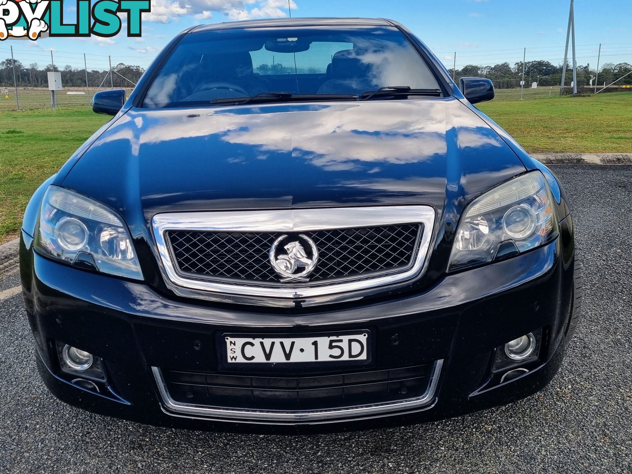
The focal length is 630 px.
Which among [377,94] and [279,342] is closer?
[279,342]

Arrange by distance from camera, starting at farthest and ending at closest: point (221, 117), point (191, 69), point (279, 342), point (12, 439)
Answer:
point (191, 69)
point (221, 117)
point (12, 439)
point (279, 342)

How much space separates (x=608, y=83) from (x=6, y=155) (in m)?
32.0

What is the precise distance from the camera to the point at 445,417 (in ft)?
6.19

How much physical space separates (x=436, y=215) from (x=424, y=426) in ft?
2.73

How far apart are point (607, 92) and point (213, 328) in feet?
113

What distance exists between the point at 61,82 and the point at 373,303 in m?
28.9

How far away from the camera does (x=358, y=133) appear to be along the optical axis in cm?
232

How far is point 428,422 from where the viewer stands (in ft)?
6.13

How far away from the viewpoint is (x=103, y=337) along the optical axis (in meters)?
1.81

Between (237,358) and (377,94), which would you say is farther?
(377,94)

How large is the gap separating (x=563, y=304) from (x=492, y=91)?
1.70 metres

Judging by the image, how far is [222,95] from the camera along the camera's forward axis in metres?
2.95

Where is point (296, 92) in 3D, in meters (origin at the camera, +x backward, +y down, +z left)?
(-2.92, -0.67, 0.09)

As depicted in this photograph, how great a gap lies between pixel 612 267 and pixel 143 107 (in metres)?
2.98

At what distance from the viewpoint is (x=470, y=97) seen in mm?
3332

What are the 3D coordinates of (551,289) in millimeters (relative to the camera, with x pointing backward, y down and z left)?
(-1911, 157, -699)

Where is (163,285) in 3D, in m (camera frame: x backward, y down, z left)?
(-1.79, 0.14, 0.44)

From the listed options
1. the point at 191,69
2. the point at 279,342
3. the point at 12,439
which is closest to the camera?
the point at 279,342

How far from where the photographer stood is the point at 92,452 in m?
2.08

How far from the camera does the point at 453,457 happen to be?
6.69 ft

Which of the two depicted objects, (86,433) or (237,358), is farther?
(86,433)

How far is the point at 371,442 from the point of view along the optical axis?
7.01ft
